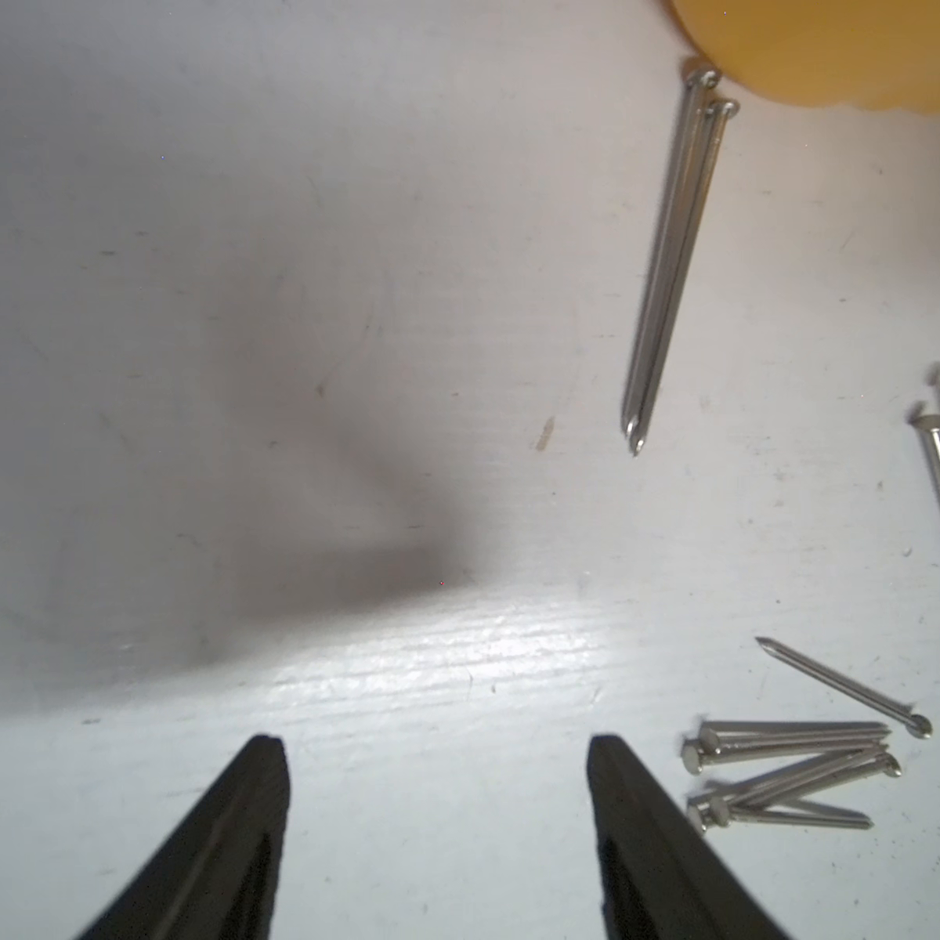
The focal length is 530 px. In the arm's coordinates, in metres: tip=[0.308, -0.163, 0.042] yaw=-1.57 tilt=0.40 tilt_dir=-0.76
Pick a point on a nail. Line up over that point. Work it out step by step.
Nail: pixel (792, 657)
Going straight down, the gripper lands at: (409, 668)
Gap right in the picture ≈ 0.111 m
Gap up in the picture ≈ -0.013 m (as if seen from straight overhead; perspective puts the point's pixel above the landing spot)
Picture right, in the arm's axes = (cos(yaw), sin(yaw)) = (cos(-1.57), sin(-1.57)) = (0.001, -1.000)
Picture up, in the arm's axes = (-sin(yaw), cos(yaw)) = (1.000, 0.001)
Move = gap right · picture right + gap up · picture up = 0.111 · (0.001, -1.000) + (-0.013) · (1.000, 0.001) = (-0.013, -0.111) m
Target = tip + move = (0.308, -0.163) + (-0.013, -0.111) = (0.295, -0.274) m
Length of the move = √((-0.013)² + (-0.111)²) = 0.112 m
Lined up before moving (within 0.02 m)? 0.112 ≥ 0.02, so no
